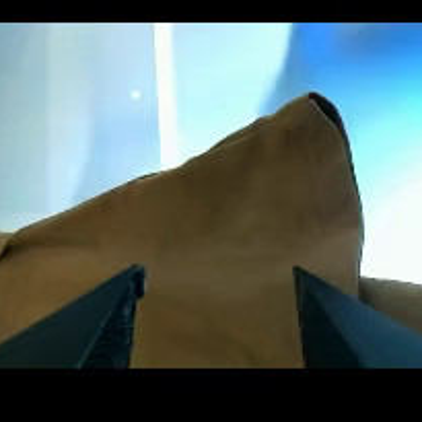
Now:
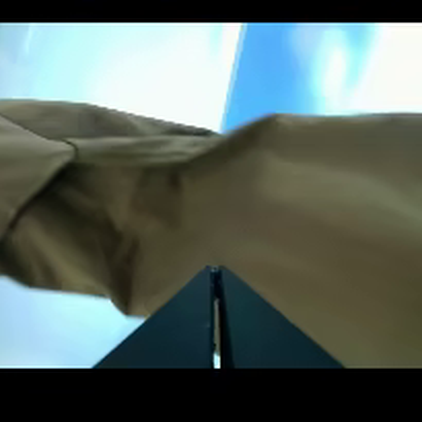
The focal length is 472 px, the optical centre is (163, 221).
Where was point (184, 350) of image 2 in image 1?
on the gripper
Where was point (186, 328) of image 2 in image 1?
on the gripper
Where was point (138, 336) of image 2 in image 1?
on the gripper
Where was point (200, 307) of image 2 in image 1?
on the gripper
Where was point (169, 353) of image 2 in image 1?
on the gripper
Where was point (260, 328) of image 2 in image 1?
on the gripper
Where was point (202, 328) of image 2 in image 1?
on the gripper
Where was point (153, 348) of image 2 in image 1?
on the gripper
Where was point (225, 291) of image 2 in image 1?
on the gripper
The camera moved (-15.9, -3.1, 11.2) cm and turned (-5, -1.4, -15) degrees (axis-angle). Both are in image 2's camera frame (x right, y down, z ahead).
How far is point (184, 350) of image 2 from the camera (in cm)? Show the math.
In image 1: it moves with the camera, so can't triangulate
Estimated depth ≈ 10.5 cm
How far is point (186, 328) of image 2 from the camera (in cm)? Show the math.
In image 1: it moves with the camera, so can't triangulate
Estimated depth ≈ 11.6 cm
